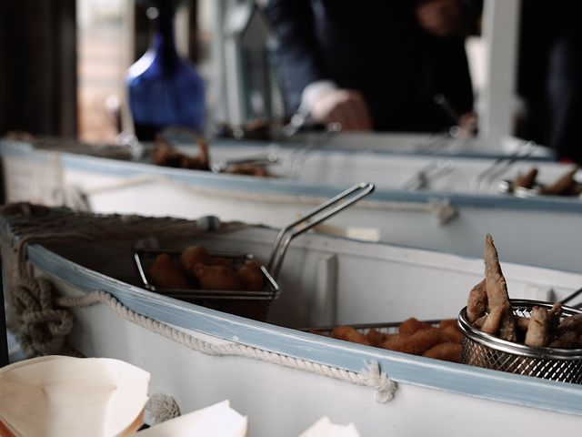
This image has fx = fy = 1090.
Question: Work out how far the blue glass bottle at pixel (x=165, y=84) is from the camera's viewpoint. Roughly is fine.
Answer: About 1.90 metres

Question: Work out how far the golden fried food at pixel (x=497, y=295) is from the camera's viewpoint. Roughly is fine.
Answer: About 0.72 metres

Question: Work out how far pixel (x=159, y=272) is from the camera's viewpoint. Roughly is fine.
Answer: About 0.93 metres

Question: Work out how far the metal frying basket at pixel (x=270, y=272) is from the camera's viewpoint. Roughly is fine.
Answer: About 1.02 metres

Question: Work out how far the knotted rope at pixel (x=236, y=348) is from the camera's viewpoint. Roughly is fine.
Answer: About 0.74 metres

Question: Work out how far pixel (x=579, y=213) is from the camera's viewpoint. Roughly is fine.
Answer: About 1.14 metres

